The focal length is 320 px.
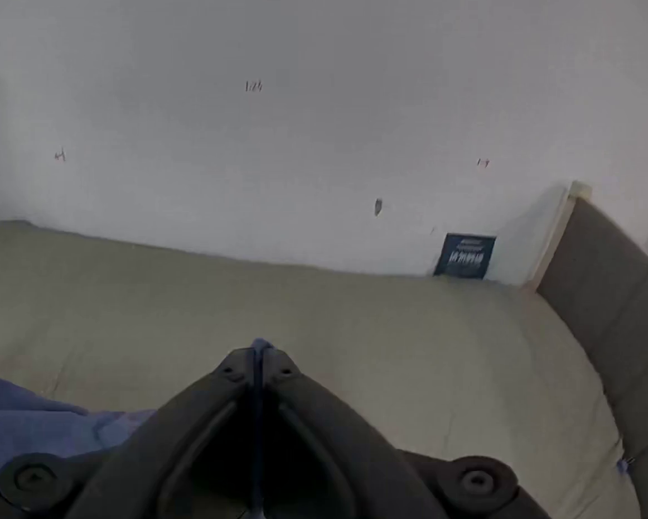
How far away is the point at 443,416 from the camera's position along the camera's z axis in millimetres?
546

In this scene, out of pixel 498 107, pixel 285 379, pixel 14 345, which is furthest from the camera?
pixel 498 107

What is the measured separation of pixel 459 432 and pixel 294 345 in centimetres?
37.7

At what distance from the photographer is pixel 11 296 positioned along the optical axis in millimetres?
552

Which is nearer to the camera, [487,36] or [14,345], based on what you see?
[14,345]

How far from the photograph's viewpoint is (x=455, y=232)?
2.909 feet

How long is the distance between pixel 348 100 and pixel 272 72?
7.46 inches

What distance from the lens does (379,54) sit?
61.5cm

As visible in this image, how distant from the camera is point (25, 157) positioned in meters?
0.707

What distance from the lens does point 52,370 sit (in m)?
0.451

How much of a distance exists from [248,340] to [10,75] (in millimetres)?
1120

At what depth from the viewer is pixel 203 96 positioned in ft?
2.152

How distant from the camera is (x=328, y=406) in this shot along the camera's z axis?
0.261 feet

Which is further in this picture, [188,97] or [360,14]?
[188,97]

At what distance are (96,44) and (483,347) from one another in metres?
1.243

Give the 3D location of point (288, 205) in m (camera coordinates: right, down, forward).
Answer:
(-0.094, -0.143, 0.830)

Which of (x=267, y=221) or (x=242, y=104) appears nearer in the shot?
(x=242, y=104)

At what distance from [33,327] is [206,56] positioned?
0.772m

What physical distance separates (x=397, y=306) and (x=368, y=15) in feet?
2.284

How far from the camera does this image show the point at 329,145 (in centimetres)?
74.0

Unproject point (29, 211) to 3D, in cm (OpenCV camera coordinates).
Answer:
(-110.1, -14.3, 82.7)

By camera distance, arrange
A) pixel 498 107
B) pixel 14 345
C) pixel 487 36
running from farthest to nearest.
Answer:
1. pixel 498 107
2. pixel 487 36
3. pixel 14 345

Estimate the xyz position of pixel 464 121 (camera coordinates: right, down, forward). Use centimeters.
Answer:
(36.7, -32.5, 70.5)
